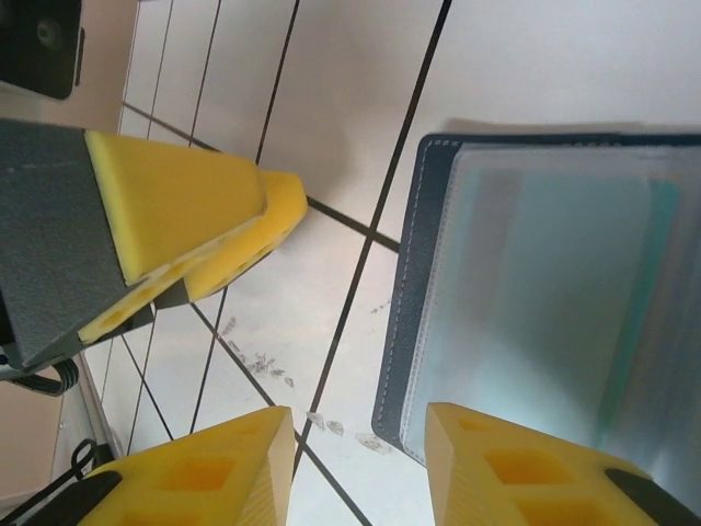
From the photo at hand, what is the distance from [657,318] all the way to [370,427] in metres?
0.10

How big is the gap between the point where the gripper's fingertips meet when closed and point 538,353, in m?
0.05

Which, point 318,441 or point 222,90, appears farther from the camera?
point 222,90

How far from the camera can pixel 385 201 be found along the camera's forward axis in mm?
164

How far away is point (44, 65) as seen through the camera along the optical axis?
0.14 meters

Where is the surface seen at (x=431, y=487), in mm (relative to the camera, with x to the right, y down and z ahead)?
(17, 46, 90)

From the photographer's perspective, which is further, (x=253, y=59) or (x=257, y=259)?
(x=253, y=59)

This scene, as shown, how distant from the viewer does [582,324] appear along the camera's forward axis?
10.0 cm

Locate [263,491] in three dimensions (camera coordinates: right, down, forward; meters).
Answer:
(-0.014, 0.035, 0.068)

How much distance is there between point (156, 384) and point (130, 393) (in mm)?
65

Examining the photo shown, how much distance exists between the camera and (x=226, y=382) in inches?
9.87

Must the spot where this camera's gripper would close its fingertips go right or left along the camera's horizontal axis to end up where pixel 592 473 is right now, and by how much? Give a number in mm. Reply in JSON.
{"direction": "right", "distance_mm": 33}

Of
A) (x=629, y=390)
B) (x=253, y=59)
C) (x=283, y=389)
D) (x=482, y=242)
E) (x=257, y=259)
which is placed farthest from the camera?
(x=253, y=59)

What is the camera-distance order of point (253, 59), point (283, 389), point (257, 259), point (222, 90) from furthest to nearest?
point (222, 90) → point (253, 59) → point (283, 389) → point (257, 259)

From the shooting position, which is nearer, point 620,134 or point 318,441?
point 620,134

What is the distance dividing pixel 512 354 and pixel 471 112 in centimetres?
7.6

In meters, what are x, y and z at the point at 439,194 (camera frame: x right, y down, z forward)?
(0.028, -0.023, 0.133)

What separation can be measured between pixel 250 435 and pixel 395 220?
101mm

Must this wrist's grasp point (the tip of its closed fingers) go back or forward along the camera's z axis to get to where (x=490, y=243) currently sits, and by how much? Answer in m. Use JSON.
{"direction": "forward", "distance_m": 0.026}

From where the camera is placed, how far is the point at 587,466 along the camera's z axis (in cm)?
6.4

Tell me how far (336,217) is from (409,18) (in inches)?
3.15

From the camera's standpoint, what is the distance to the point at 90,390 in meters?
0.48

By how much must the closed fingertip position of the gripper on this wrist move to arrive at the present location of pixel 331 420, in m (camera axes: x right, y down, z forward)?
(-0.010, 0.029, 0.087)

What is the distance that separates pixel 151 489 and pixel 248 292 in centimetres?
17.8

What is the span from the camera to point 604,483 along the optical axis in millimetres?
59

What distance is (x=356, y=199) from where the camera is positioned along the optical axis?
0.17 metres

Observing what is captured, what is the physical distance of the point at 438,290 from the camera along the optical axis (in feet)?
0.43
